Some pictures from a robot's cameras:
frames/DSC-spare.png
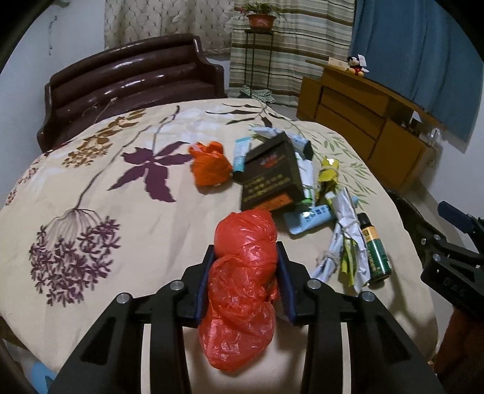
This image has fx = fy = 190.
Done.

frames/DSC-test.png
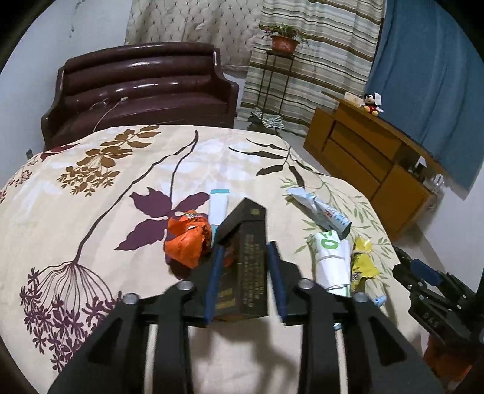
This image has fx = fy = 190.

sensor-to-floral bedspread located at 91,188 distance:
19.8 centimeters
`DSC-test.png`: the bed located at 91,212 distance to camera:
17.0 centimeters
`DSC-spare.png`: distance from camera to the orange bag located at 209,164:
17.6 centimeters
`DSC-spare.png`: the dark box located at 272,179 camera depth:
15.5 centimeters
